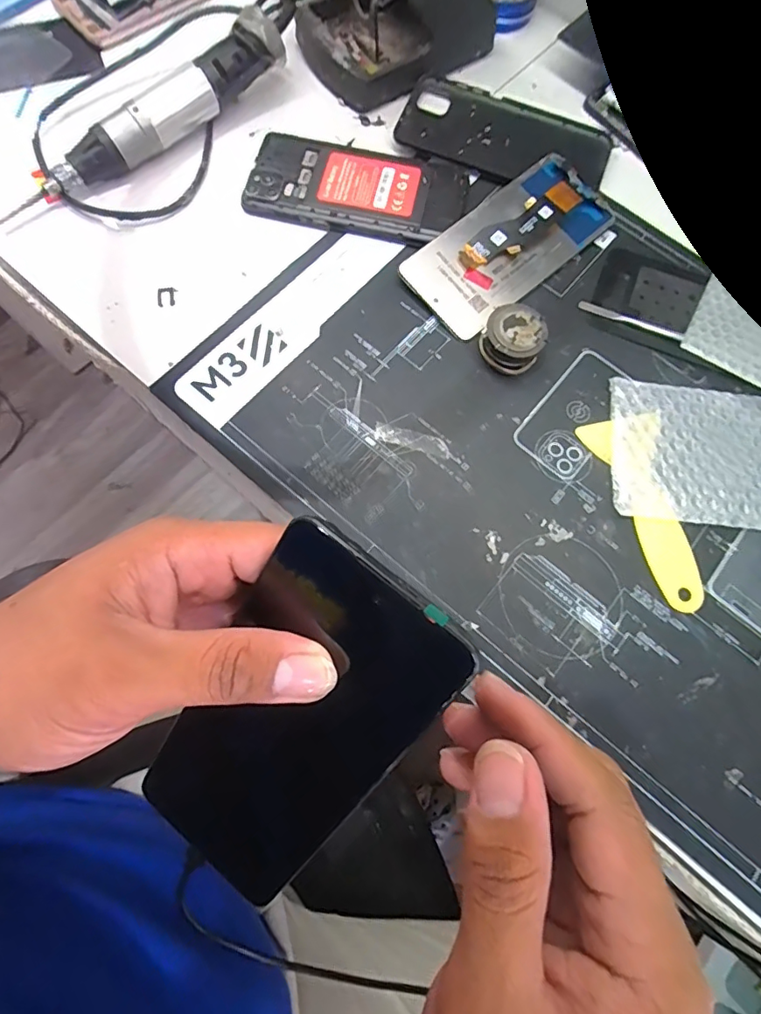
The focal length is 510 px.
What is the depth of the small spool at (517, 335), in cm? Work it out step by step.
Edges: (514, 303), (514, 376)
Real size ≈ 4.8 cm
Size in the image = 376 - 303 = 73 px
Depth = focal length * real size / size in the image = 510 * 4.8 / 73 = 33.5 cm
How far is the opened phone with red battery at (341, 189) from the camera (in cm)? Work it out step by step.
Edges: (249, 174), (465, 211)
Real size ≈ 16.0 cm
Size in the image = sqrt((465 - 249)^2 + (211 - 174)^2) = 219 px
Depth = focal length * real size / size in the image = 510 * 16.0 / 219 = 37.3 cm
